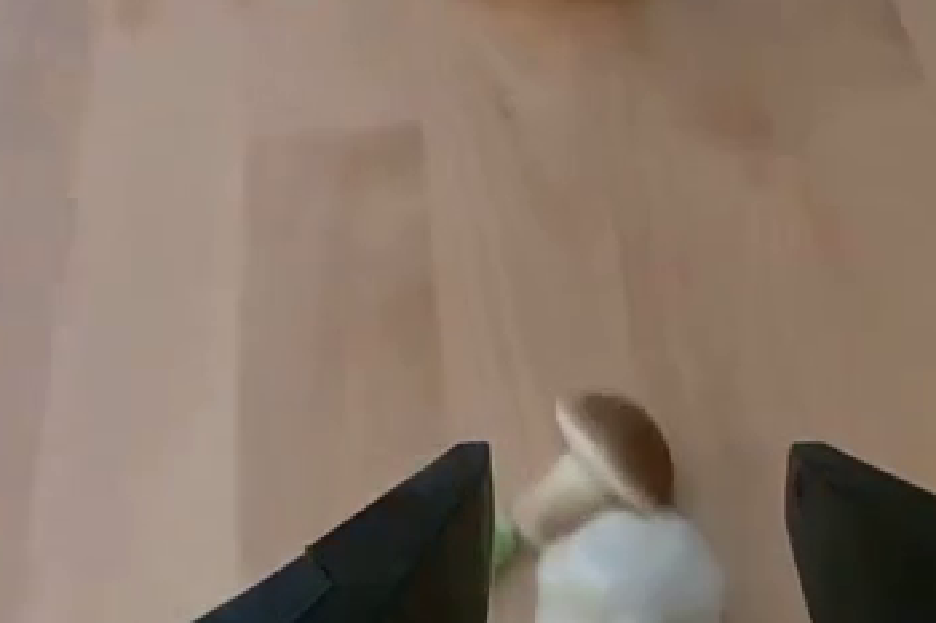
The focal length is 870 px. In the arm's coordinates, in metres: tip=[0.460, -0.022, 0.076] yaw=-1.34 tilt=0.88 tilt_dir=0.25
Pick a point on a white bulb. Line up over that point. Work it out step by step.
White bulb: at (627, 576)
Spot straight below the gripper: (633, 596)
Gap right in the picture ~ 0.000 m
Gap up in the picture ~ 0.004 m
Picture right, in the arm's axes = (cos(yaw), sin(yaw)) = (cos(-1.34), sin(-1.34)) = (0.229, -0.973)
Picture up, in the arm's axes = (-sin(yaw), cos(yaw)) = (0.973, 0.229)
Move = gap right * picture right + gap up * picture up = 0.000 * (0.229, -0.973) + 0.004 * (0.973, 0.229) = (0.004, 0.001) m
Goal = tip + move = (0.460, -0.022) + (0.004, 0.001) = (0.464, -0.021) m
Length of the move = sqrt(0.004**2 + 0.001**2) = 0.004 m
Lined up before the move (within 0.02 m)? 0.004 < 0.02, so yes
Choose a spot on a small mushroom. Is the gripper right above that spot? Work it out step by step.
Small mushroom: at (616, 471)
Spot straight below the gripper: (633, 596)
Gap right in the picture ~ -0.001 m
Gap up in the picture ~ 0.025 m
Picture right, in the arm's axes = (cos(yaw), sin(yaw)) = (cos(-1.34), sin(-1.34)) = (0.229, -0.973)
Picture up, in the arm's axes = (-sin(yaw), cos(yaw)) = (0.973, 0.229)
Move = gap right * picture right + gap up * picture up = -0.001 * (0.229, -0.973) + 0.025 * (0.973, 0.229) = (0.024, 0.007) m
Goal = tip + move = (0.460, -0.022) + (0.024, 0.007) = (0.484, -0.015) m
Length of the move = sqrt(0.024**2 + 0.007**2) = 0.025 m
Lined up (within 0.02 m)? 0.025 >= 0.02, so no
